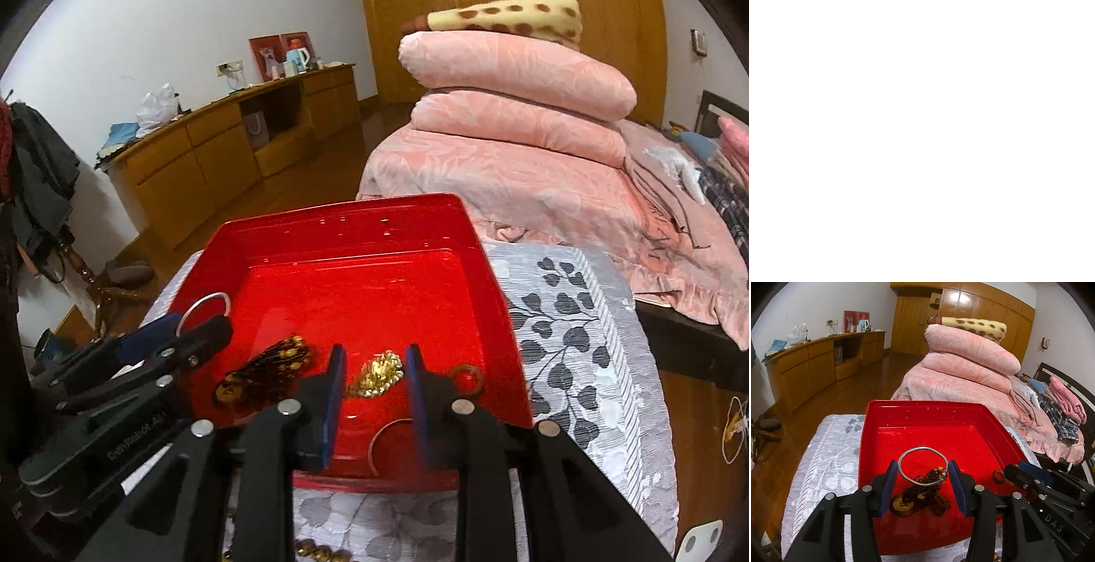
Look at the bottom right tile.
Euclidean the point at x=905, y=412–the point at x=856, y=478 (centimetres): 15.0
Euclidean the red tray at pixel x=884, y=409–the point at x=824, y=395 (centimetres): 140.4
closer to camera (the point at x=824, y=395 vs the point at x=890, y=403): point at x=890, y=403
